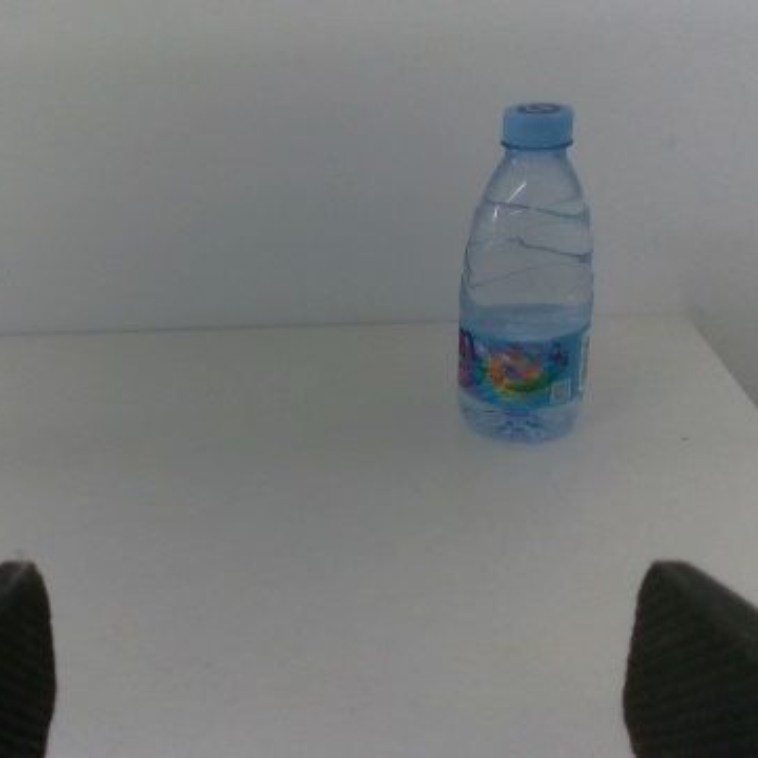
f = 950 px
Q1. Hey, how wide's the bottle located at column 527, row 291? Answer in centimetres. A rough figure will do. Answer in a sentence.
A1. Width-wise, the bottle located at column 527, row 291 comes in at 6cm.

